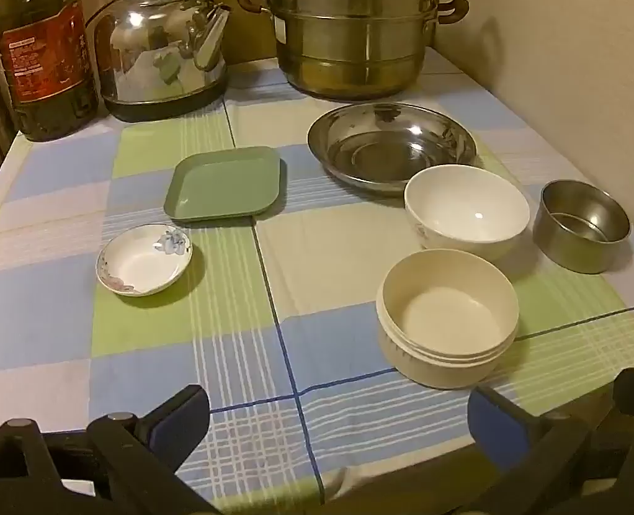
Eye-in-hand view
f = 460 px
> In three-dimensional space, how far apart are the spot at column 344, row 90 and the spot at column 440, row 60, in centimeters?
around 30.0 centimeters
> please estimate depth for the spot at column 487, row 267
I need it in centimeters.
around 38.5 centimeters
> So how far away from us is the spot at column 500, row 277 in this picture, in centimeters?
around 37.5 centimeters
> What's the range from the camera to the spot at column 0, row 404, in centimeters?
around 34.3 centimeters
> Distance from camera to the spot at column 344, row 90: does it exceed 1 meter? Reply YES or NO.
NO
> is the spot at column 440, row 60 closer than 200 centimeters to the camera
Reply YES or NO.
YES
